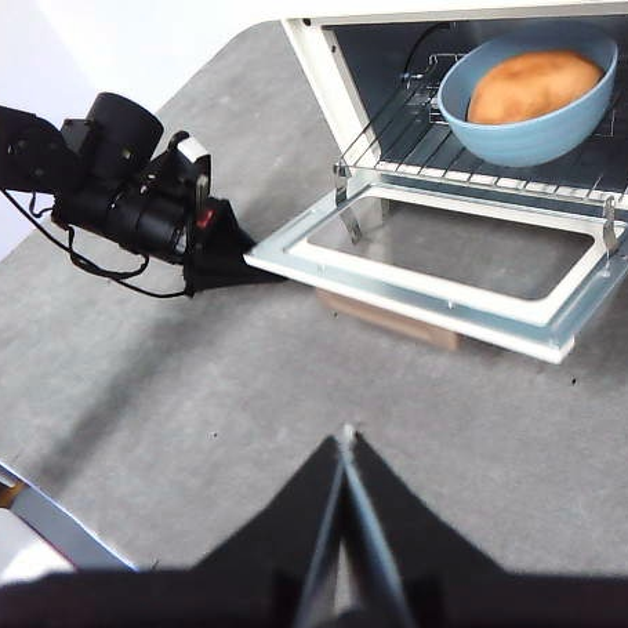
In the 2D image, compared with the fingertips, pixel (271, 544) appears lower.
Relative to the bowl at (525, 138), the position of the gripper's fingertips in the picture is lower.
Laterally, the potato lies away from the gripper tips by 12 centimeters right.
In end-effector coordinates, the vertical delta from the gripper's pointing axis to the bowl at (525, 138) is 4 centimeters up.
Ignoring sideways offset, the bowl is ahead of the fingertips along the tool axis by 30 centimeters.
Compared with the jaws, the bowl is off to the right.
